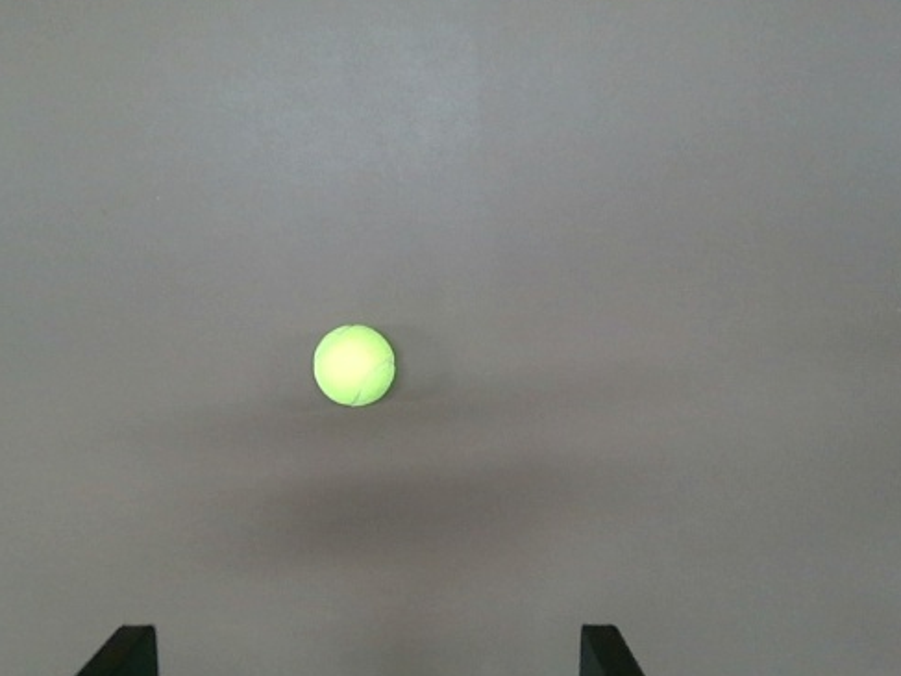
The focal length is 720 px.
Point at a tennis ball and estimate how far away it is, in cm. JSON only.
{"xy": [356, 356], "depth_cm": 56.8}
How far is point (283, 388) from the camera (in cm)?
61.9
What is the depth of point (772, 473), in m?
0.637
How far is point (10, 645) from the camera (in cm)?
66.8
